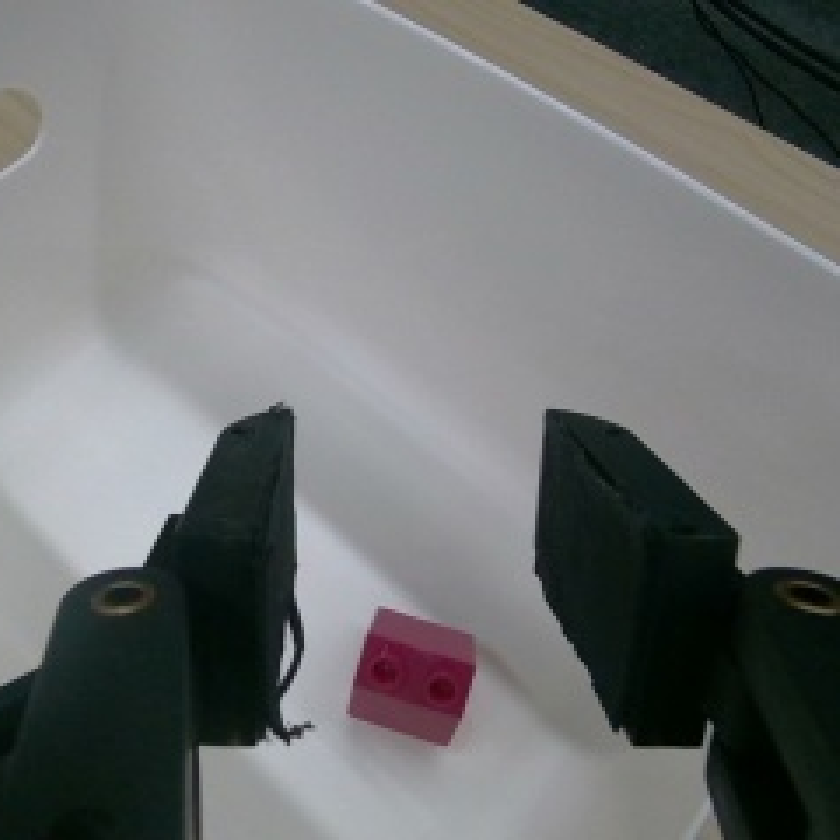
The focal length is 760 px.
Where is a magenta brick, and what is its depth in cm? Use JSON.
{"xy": [414, 673], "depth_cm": 22.0}
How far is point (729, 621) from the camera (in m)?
0.066
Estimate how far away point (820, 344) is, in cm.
15.2
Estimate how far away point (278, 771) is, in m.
0.233
